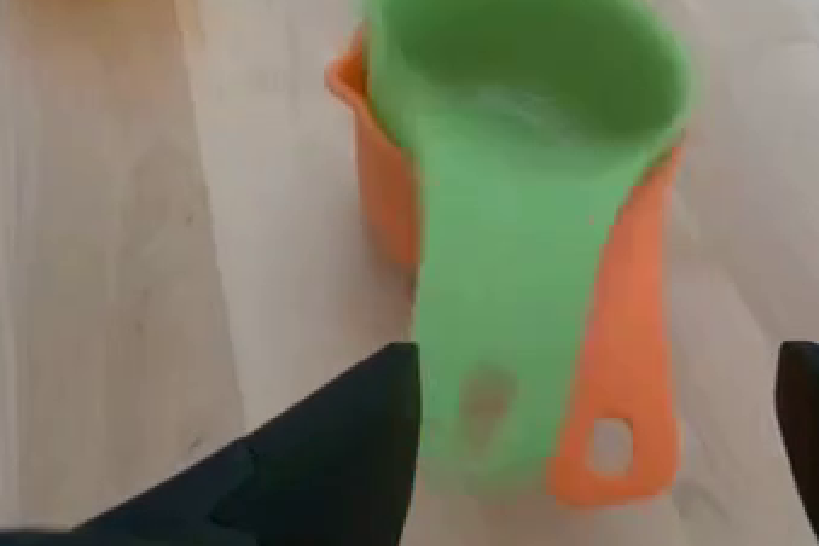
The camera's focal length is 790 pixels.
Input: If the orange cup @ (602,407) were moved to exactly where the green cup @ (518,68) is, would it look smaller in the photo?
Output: Yes.
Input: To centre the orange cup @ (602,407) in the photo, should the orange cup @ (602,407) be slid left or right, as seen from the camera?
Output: Left.
